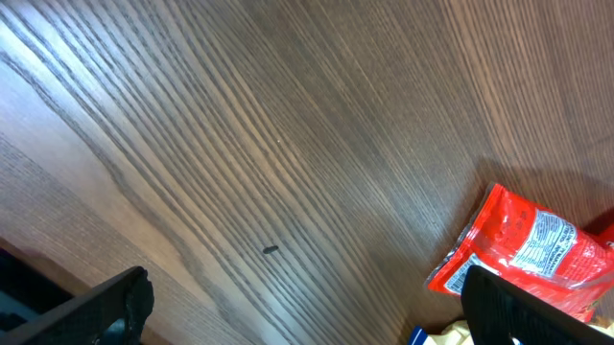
Operator: Is the surface at (436, 165) nearer to the camera than the surface at (516, 332), or the other way round? Return JSON.
Robot: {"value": "surface at (516, 332)"}
Operator: Is the surface at (554, 25) nearer to the camera than the surface at (498, 180), or the other way round? Return JSON.
Robot: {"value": "surface at (554, 25)"}
Operator: Is the surface at (396, 82) nearer to the camera than the surface at (38, 253), or the other way round? Return JSON.
Robot: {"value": "surface at (396, 82)"}
Operator: distance camera the surface at (526, 109)
(in cm) Return JSON.
Robot: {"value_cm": 21.1}
Operator: Work out how far the surface at (38, 253) is from the surface at (554, 25). (in cm) Return JSON.
Robot: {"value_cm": 39.9}
